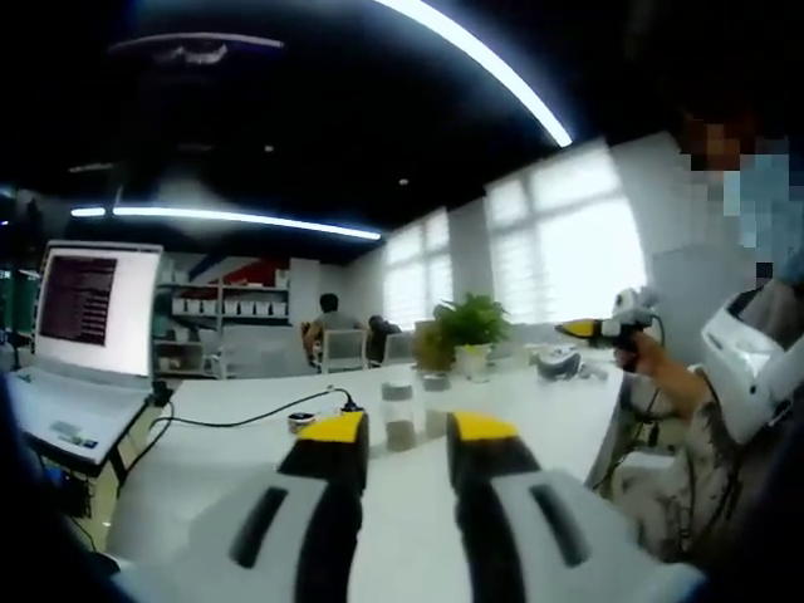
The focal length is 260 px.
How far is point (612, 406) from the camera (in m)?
0.44
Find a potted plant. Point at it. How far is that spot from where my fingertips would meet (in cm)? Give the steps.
Where the fingertips would meet: at (403, 399), depth ≈ 12.4 cm
Potted plant: at (472, 325), depth ≈ 115.0 cm
Ahead = object depth − fingertip depth = 115.0 − 12.4 = 102.6 cm
Right of the fingertips ≈ 28.8 cm
Down from the fingertips ≈ 7.5 cm
Distance = √(ahead² + right² + down²) = √(102.6² + 28.8² + 7.5²) = 106.8 cm
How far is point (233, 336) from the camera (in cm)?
130.4
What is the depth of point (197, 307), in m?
3.74
